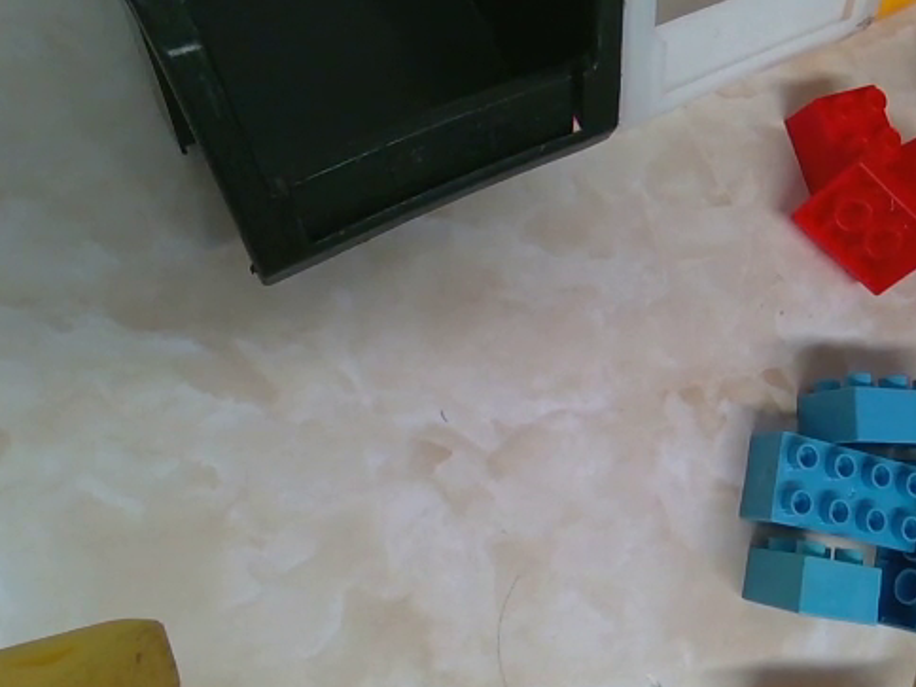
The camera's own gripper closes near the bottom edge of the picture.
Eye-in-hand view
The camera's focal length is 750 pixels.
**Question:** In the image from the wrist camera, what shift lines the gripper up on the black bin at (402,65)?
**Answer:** Left 1.9 inches; up 2.4 inches.

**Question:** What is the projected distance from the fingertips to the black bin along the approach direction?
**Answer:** 7.8 inches.

